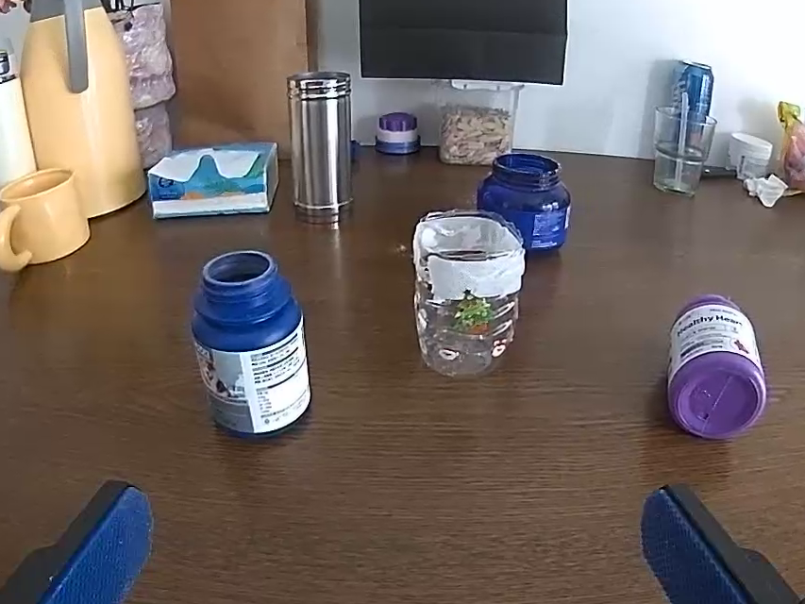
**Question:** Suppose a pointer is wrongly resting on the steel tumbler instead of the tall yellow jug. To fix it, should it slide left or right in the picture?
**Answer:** left

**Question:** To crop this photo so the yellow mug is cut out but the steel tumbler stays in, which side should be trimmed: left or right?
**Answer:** left

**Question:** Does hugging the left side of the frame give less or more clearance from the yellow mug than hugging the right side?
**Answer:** less

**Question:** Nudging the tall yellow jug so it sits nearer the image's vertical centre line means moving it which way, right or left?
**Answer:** right

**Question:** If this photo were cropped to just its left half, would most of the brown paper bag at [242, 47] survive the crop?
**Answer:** yes

